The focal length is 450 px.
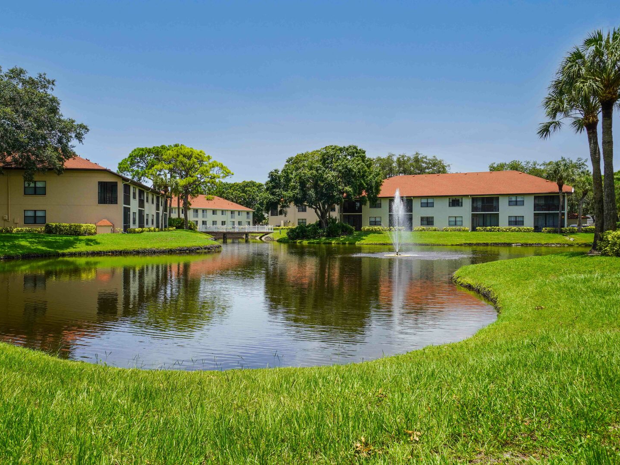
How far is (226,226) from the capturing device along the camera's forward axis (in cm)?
7851

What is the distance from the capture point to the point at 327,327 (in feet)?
37.3

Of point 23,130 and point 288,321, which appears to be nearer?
point 288,321

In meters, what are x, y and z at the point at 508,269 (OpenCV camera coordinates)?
(7.94, 1.49, 18.13)

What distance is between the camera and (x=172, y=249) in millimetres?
38262

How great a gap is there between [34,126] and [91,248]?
10258mm

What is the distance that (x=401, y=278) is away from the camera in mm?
21274

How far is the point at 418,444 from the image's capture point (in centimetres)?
356

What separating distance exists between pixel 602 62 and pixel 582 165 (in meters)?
69.4

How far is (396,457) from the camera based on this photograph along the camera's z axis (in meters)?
3.31

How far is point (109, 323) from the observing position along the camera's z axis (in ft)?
38.7

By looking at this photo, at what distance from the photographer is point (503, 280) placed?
16.4 meters

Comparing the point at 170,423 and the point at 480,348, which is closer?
the point at 170,423

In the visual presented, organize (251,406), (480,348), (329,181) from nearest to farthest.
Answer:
(251,406), (480,348), (329,181)

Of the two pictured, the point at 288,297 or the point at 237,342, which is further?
the point at 288,297

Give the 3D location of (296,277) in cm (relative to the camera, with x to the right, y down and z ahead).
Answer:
(-65, 219, 2217)

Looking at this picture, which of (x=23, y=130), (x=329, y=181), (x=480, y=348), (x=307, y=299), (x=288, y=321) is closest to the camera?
(x=480, y=348)

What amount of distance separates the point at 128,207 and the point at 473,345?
47.2 m

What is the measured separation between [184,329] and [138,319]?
6.25ft

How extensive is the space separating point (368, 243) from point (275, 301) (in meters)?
41.0

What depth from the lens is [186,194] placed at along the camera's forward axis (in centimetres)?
6129

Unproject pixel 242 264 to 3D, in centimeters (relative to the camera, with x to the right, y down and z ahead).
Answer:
(-435, 205, 2885)

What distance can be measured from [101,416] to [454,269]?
23.2 metres
